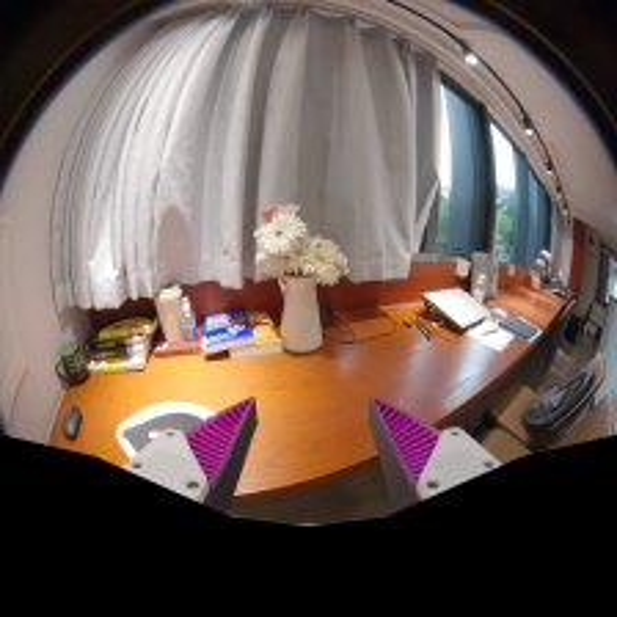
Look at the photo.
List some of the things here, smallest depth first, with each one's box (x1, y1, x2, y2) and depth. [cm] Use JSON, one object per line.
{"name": "white flower", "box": [253, 212, 308, 256], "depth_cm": 52.3}
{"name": "white flower", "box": [300, 237, 350, 284], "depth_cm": 56.5}
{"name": "white flower", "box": [256, 251, 289, 278], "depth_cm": 57.8}
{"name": "clear plastic bottle", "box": [182, 297, 198, 342], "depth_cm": 61.9}
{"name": "white flower vase", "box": [278, 278, 322, 353], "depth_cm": 66.6}
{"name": "blue book", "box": [201, 308, 253, 355], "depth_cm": 67.7}
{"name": "silver laptop", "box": [424, 286, 490, 331], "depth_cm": 89.1}
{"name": "clear plastic bottle", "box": [471, 273, 488, 303], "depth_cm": 102.1}

